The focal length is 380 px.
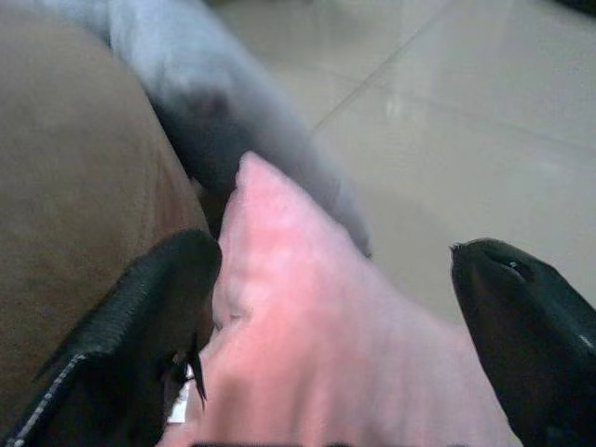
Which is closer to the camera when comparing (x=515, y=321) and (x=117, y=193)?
(x=515, y=321)

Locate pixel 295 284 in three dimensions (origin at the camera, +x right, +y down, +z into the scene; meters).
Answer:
(-0.002, 0.037, 0.231)

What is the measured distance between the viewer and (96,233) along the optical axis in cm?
18.6

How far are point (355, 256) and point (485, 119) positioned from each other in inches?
24.72

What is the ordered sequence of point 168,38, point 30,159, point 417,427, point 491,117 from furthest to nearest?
1. point 491,117
2. point 168,38
3. point 417,427
4. point 30,159

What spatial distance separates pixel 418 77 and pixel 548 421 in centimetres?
91.2

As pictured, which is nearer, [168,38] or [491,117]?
[168,38]

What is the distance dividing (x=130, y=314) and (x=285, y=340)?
0.147m

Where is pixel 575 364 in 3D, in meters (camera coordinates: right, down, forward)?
(0.047, 0.024, 0.065)

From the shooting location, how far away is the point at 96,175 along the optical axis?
0.676 feet

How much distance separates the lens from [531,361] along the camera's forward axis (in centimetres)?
7.0

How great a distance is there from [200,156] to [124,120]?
8.0 centimetres

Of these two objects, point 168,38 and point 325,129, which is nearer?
point 168,38

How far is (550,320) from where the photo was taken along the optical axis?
66mm

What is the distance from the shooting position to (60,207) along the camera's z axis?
185 millimetres

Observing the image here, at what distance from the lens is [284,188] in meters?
0.301

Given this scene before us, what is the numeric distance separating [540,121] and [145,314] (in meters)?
0.896

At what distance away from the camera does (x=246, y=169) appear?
1.004 ft

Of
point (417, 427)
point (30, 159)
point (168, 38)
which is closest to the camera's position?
point (30, 159)

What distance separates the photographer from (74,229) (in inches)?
7.12

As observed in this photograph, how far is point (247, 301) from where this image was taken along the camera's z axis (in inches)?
8.73

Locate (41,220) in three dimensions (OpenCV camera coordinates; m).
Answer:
(-0.120, -0.002, 0.177)

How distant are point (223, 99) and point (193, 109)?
27 mm
